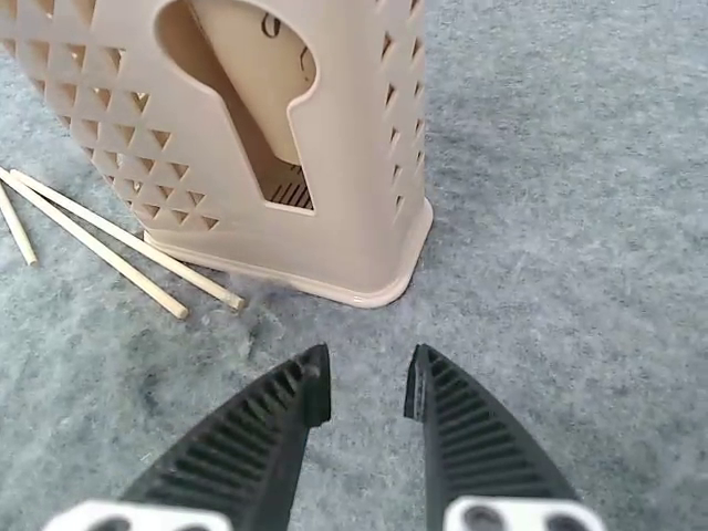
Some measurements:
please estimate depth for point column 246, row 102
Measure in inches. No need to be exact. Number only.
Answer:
7
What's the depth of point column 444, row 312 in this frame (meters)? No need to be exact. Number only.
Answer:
0.22
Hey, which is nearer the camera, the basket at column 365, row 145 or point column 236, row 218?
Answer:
basket at column 365, row 145
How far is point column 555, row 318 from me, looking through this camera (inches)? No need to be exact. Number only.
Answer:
8
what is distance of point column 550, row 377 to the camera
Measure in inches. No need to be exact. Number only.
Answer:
8
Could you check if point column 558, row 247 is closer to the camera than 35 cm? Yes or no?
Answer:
Yes.
